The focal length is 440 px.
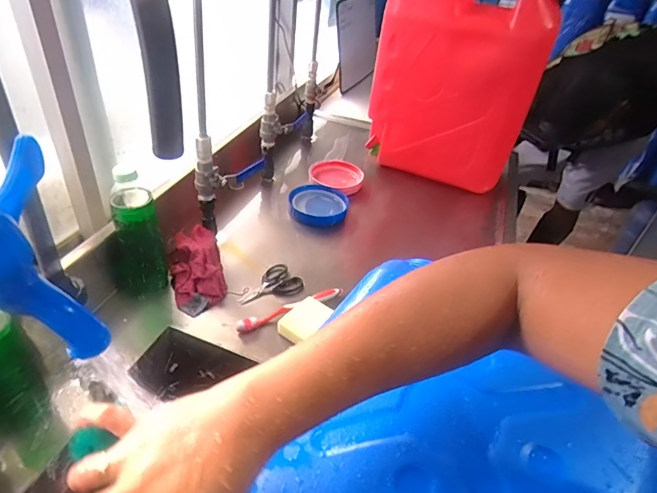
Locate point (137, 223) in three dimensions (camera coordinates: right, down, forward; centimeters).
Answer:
(-27.5, -3.3, 61.3)

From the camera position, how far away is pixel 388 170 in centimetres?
105.2

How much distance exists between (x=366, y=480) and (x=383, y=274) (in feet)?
0.80

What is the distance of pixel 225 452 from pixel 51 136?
569 mm

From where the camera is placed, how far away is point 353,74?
4.812 feet

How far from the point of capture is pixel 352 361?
0.953 feet

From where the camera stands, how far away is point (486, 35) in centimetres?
82.0

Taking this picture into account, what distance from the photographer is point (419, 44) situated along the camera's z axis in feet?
2.84

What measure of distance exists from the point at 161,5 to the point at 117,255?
516 millimetres

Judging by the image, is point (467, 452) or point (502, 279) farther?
point (467, 452)

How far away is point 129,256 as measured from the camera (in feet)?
2.19

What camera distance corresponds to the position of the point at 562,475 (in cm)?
34.1

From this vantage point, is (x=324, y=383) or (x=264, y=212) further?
(x=264, y=212)

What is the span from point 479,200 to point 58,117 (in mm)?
826

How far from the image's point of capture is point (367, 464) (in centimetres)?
34.0

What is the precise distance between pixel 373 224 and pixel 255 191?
0.27m

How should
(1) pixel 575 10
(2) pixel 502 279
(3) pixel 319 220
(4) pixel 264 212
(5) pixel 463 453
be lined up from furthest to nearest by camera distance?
1. (1) pixel 575 10
2. (4) pixel 264 212
3. (3) pixel 319 220
4. (5) pixel 463 453
5. (2) pixel 502 279

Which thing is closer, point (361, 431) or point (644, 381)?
point (644, 381)

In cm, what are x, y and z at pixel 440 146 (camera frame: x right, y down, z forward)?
(23.9, -21.4, 96.3)

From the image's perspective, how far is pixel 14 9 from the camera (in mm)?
514

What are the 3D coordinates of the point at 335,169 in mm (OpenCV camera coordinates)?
(14, -180, 1033)

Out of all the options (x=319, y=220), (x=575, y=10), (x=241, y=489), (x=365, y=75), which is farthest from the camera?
(x=575, y=10)

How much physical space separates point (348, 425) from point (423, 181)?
75.7cm
